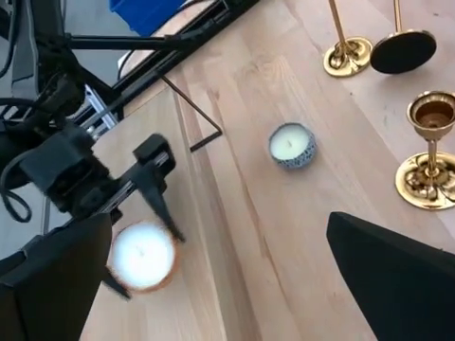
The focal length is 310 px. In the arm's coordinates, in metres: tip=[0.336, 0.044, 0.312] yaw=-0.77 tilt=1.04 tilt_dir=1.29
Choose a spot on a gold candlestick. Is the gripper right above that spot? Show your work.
Gold candlestick: at (435, 176)
Going straight down, the gripper lands at: (381, 302)
Error right in the picture ~ 0.085 m
Error up in the picture ~ 0.117 m
Picture right, in the arm's axes = (cos(yaw), sin(yaw)) = (cos(-0.77), sin(-0.77)) = (0.718, -0.696)
Picture up, in the arm's axes = (-sin(yaw), cos(yaw)) = (0.696, 0.718)
Move = error right * picture right + error up * picture up = 0.085 * (0.718, -0.696) + 0.117 * (0.696, 0.718) = (0.142, 0.025) m
New position = tip + move = (0.336, 0.044) + (0.142, 0.025) = (0.478, 0.069) m
Distance to move = sqrt(0.142**2 + 0.025**2) = 0.144 m
Lined up (within 0.02 m)? 0.144 >= 0.02, so no
